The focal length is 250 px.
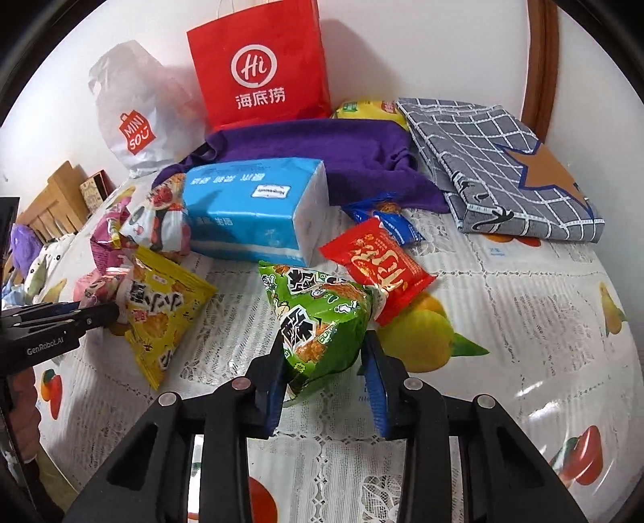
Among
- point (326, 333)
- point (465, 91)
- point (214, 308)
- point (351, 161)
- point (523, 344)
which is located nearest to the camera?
point (326, 333)

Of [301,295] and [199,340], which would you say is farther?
[199,340]

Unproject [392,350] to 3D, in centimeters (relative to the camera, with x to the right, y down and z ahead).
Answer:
(4.0, 4.8, 14.3)

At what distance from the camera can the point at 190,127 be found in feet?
1.230

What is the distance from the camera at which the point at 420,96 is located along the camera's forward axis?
39.2 centimetres

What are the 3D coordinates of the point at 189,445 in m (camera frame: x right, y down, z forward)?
(-0.043, 0.054, 0.055)

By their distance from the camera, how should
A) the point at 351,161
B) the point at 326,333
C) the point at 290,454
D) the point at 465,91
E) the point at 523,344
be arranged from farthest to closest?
the point at 465,91
the point at 351,161
the point at 523,344
the point at 290,454
the point at 326,333

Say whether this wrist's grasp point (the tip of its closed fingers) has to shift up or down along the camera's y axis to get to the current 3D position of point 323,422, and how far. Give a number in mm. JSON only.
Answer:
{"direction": "down", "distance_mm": 45}

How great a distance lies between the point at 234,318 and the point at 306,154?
0.262m

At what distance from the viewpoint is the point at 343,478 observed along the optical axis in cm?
9.6

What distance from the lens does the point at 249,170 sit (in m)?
0.190

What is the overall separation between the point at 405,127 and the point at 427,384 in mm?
411

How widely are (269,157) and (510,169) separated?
35.6cm

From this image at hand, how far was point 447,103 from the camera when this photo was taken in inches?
13.55

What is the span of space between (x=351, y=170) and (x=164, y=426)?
23.2cm

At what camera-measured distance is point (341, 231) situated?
0.219 m

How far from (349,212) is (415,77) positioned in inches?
15.91

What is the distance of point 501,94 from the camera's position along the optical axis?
334mm

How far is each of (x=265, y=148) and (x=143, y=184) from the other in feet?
0.877

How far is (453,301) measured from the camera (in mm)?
162

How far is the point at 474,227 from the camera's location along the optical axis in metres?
0.193

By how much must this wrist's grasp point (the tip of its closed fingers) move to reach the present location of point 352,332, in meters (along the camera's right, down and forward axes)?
(0.009, -0.014, -0.039)

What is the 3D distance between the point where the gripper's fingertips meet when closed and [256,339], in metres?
0.055

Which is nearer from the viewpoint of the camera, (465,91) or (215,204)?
(215,204)

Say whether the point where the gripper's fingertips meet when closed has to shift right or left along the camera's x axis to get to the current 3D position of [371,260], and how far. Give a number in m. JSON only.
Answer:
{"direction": "right", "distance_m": 0.028}

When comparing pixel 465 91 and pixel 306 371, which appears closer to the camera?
pixel 306 371

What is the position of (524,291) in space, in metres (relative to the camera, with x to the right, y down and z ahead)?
(0.164, 0.016, 0.157)
